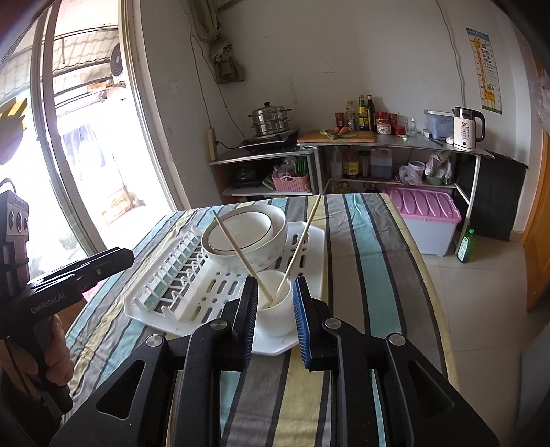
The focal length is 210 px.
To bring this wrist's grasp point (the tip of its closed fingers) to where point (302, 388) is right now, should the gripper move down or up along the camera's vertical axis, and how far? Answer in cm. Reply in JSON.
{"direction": "down", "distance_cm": 14.8}

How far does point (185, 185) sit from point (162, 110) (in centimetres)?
50.8

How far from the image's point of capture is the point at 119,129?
210.7 cm

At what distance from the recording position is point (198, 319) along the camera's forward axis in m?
0.30

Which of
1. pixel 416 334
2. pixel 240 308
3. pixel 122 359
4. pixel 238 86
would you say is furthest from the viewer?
pixel 238 86

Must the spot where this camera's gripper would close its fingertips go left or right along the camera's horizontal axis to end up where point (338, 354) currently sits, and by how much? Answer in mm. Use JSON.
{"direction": "right", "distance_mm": 22}

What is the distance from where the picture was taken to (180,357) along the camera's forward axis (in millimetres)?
62

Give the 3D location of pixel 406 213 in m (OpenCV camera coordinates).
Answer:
(0.783, -0.104, 1.065)

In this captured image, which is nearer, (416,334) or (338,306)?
(416,334)

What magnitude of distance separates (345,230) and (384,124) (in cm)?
113.2

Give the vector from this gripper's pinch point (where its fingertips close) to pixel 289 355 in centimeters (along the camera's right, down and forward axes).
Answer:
(2.0, 12.3, 10.8)

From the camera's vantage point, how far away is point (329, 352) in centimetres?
6.8

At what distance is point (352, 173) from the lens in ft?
4.58

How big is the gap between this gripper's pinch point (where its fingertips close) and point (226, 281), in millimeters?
262

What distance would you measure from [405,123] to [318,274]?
139.8 cm

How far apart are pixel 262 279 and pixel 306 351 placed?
0.677 ft

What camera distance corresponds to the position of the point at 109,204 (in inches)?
113.13

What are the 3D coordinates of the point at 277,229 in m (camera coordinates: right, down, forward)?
(0.007, -0.002, 0.351)

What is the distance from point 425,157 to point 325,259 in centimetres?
141.3

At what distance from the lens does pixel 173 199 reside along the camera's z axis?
1.27 m

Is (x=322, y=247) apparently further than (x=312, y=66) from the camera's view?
No

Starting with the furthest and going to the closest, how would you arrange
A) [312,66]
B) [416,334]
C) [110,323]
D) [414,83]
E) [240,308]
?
[312,66] > [414,83] > [110,323] > [416,334] > [240,308]

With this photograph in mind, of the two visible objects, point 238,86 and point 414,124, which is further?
point 238,86

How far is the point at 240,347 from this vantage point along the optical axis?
0.07 metres

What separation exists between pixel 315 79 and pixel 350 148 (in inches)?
22.91

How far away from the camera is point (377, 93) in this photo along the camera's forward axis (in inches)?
43.37

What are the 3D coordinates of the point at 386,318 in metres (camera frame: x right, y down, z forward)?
(0.157, 0.122, 0.246)
